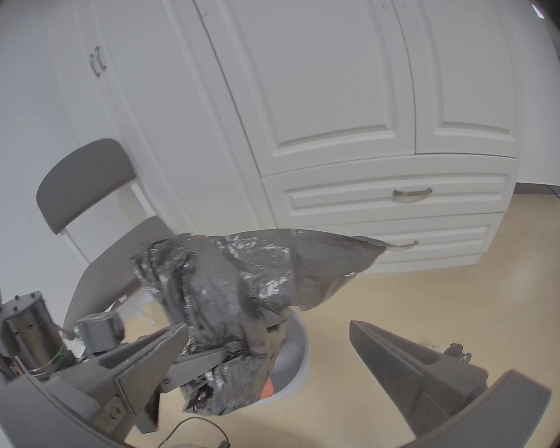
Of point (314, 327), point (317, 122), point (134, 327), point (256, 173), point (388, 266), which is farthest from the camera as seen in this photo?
point (134, 327)

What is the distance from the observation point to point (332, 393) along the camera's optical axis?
0.344 metres

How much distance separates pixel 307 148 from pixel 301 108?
93 millimetres

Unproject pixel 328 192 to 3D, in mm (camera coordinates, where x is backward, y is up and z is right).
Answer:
(-465, 84, 131)

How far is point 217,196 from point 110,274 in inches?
15.00

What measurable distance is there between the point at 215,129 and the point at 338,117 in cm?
30.0

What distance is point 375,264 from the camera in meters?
0.599

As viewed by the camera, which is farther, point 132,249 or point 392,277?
point 392,277

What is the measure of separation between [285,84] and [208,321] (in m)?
0.443

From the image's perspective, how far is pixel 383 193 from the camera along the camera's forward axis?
42.8 cm

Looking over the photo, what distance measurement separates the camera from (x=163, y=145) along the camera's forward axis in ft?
1.500

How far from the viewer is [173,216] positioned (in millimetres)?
639

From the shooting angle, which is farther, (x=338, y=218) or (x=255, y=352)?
(x=338, y=218)

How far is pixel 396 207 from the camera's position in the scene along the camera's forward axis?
442mm

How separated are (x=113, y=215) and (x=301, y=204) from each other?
892 mm

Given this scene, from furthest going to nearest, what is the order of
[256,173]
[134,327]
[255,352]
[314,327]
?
[134,327] > [314,327] > [256,173] > [255,352]

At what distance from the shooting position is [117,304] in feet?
0.834

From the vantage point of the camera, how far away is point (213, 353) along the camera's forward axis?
124 millimetres

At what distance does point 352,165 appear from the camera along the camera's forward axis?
1.335 feet

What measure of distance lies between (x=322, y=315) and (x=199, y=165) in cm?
63.5

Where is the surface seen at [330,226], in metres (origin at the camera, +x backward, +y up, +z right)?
(-0.529, -0.008, 0.153)

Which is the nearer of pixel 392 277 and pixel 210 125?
pixel 210 125

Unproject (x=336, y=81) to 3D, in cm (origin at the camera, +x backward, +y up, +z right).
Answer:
(-30.6, 29.7, 12.3)
